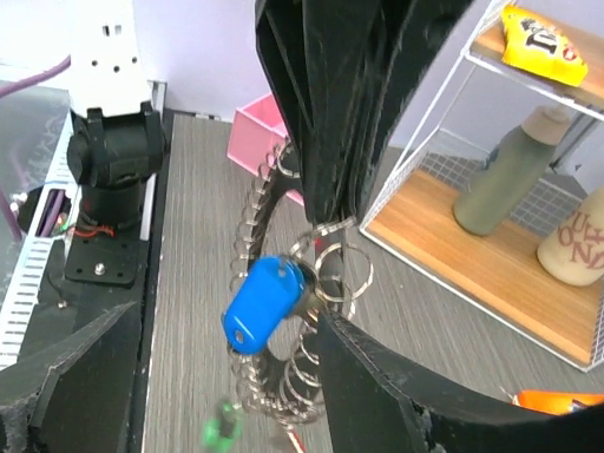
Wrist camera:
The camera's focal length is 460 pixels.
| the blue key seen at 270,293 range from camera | 7.0 inches. |
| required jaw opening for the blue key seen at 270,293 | 0.9 inches. |
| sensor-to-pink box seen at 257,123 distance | 22.8 inches. |
